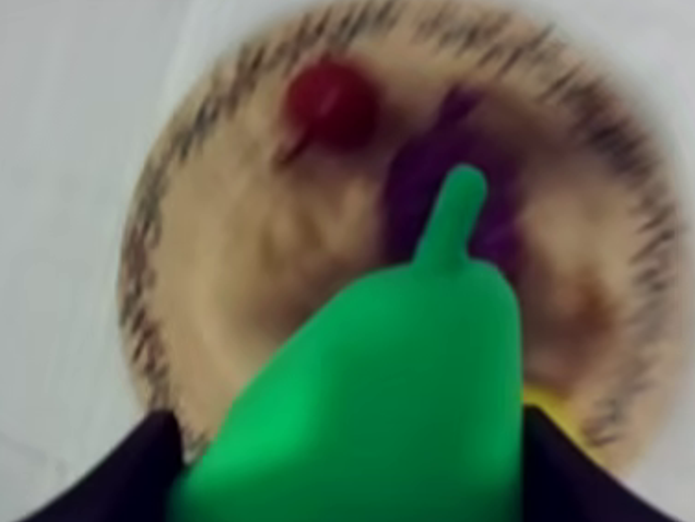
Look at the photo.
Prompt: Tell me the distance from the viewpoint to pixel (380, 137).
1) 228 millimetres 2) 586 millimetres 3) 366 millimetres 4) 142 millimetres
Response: 3

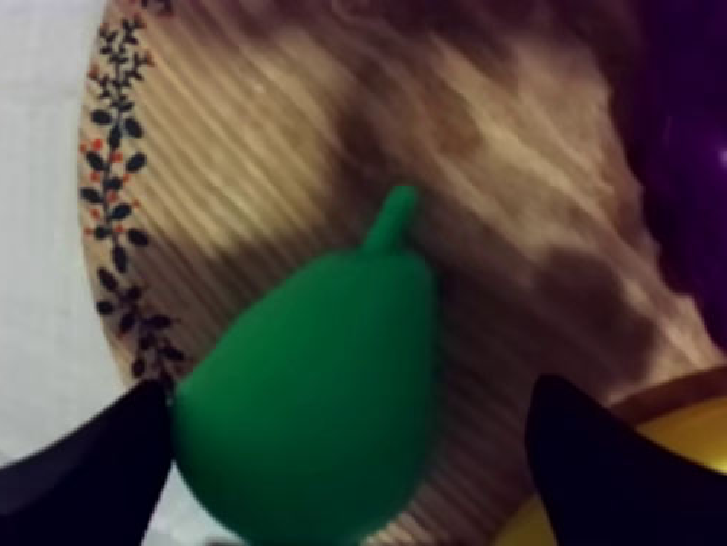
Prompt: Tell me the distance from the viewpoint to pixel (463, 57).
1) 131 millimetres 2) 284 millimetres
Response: 1

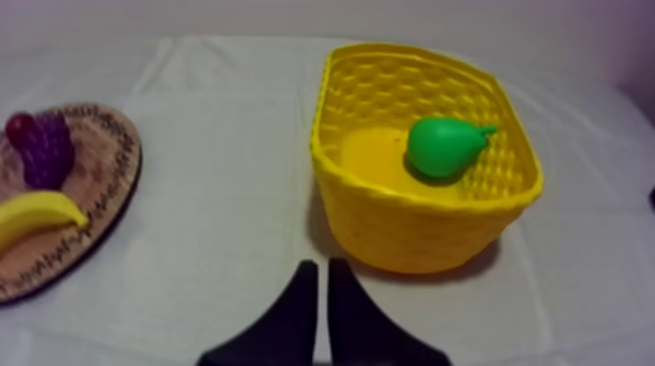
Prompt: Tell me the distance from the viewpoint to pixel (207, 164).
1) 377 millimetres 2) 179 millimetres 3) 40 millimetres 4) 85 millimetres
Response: 1

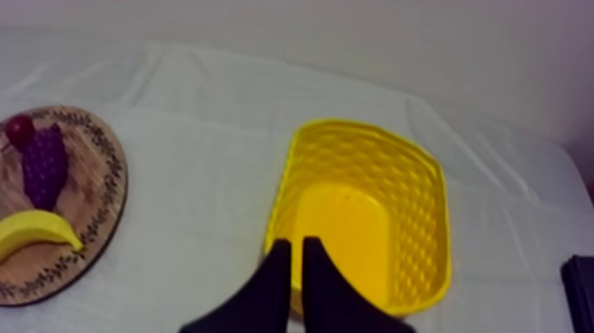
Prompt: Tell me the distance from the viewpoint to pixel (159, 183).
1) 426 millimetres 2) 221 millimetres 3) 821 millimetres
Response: 1

